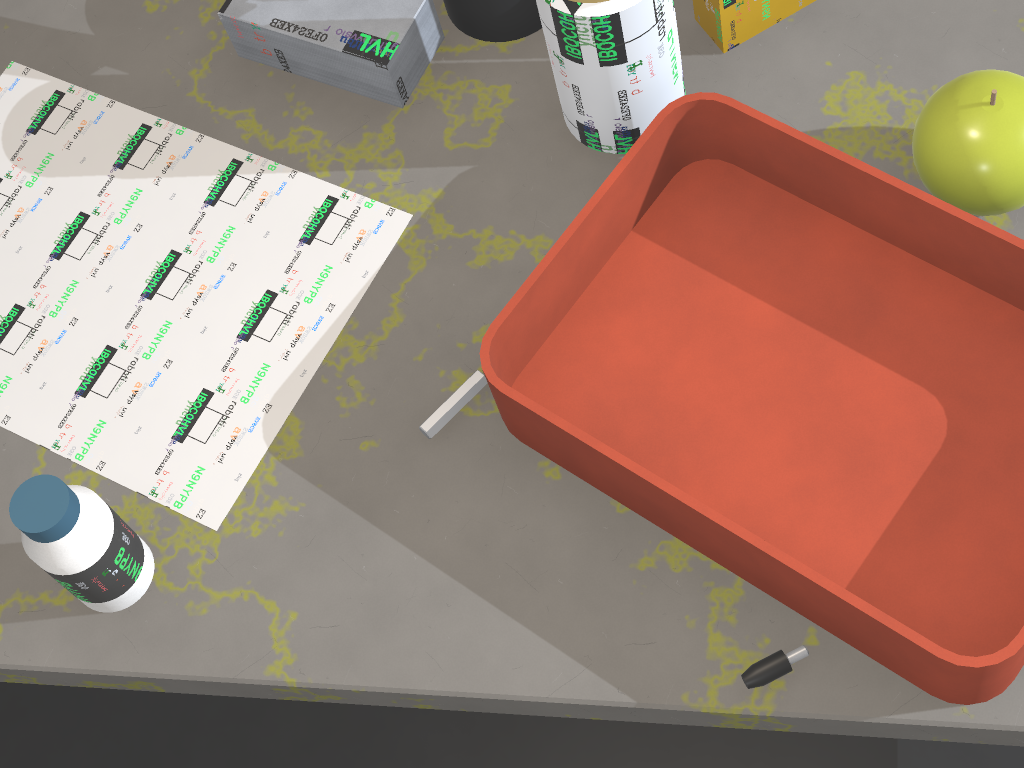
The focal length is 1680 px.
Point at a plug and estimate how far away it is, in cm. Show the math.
Location: (772, 667)
Edges: (744, 682), (807, 649)
Span in pixels = √((807 - 744)² + (682 - 649)²) = 71 px
Physical span ≈ 3.4 cm
Distance from the camera = focal length · physical span / span in pixels = 1680 · 3.4 / 71 = 80.5 cm
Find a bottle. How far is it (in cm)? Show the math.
Location: (81, 543)
Edges: (50, 575), (110, 508)
Span in pixels = √((110 - 50)² + (575 - 508)²) = 90 px
Physical span ≈ 4.3 cm
Distance from the camera = focal length · physical span / span in pixels = 1680 · 4.3 / 90 = 80.3 cm
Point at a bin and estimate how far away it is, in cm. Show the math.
Location: (793, 384)
Edges: (716, 561), (939, 199)
Span in pixels = √((939 - 716)² + (561 - 199)²) = 425 px
Physical span ≈ 20.9 cm
Distance from the camera = focal length · physical span / span in pixels = 1680 · 20.9 / 425 = 82.6 cm
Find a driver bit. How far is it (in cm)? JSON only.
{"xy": [453, 404], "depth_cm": 87.7}
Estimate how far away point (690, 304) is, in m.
0.886
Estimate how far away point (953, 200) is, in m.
0.855
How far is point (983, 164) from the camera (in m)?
0.831
